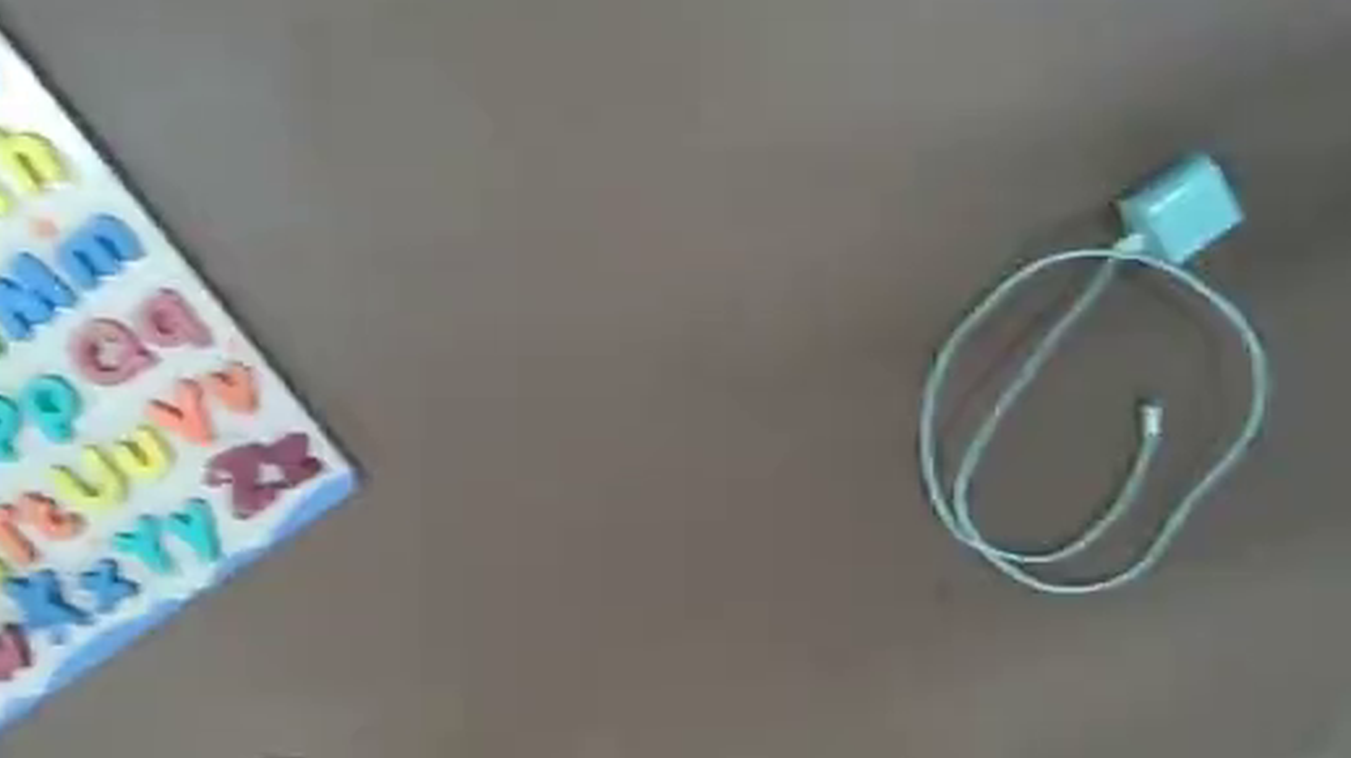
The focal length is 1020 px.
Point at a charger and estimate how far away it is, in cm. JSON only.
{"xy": [1182, 210], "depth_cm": 51.4}
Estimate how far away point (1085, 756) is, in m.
0.639
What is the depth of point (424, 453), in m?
0.546
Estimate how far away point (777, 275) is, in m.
0.535
